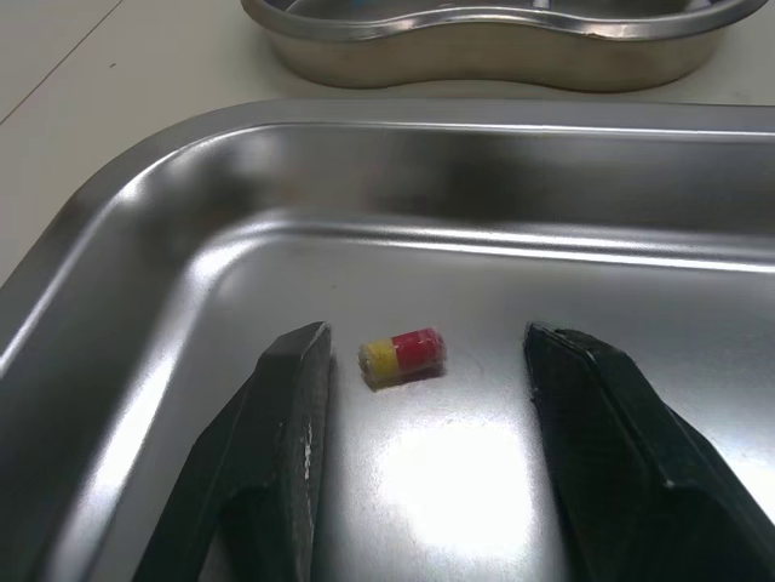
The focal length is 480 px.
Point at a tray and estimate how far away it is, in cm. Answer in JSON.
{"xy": [585, 45], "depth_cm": 13.6}
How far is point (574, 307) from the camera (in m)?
0.112
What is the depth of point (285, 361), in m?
0.082
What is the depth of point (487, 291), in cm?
11.7
